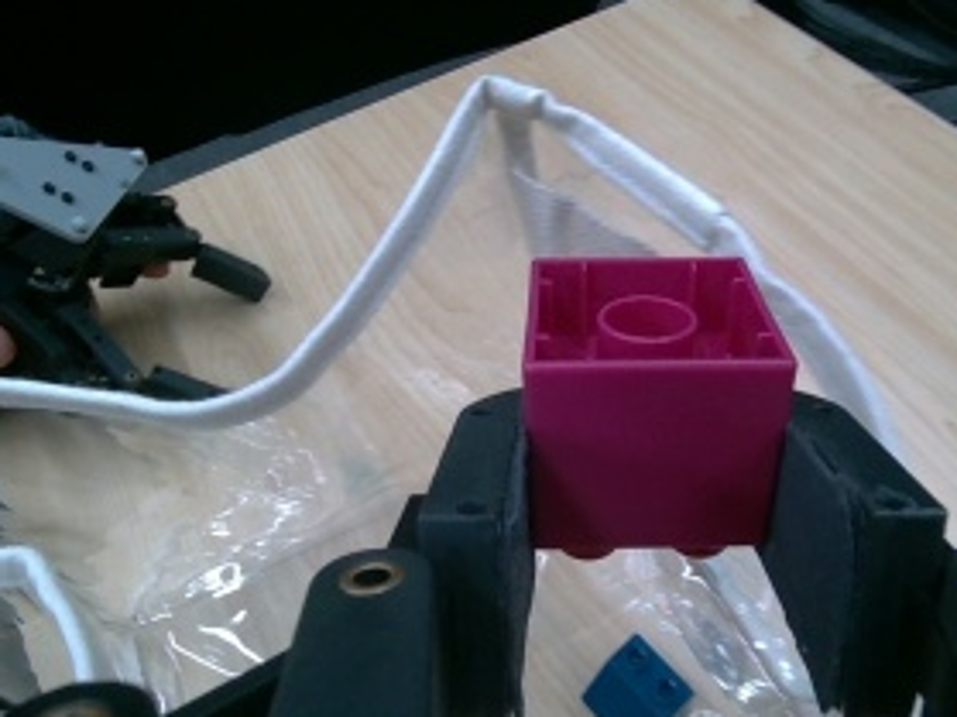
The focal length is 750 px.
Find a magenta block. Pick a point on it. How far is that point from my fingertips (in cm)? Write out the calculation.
Where the fingertips would meet: at (640, 438), depth ≈ 11.2 cm
Magenta block: at (663, 409), depth ≈ 9.0 cm
Ahead = object depth - fingertip depth = 9.0 - 11.2 = -2.2 cm
Right of the fingertips ≈ 0.1 cm
Down from the fingertips ≈ -0.5 cm
Straight-line distance = √(ahead² + right² + down²) = √((-2.2)² + 0.1² + (-0.5)²) = 2.3 cm
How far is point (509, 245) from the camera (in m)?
0.453
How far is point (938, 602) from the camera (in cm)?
7.2
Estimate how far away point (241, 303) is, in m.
0.439
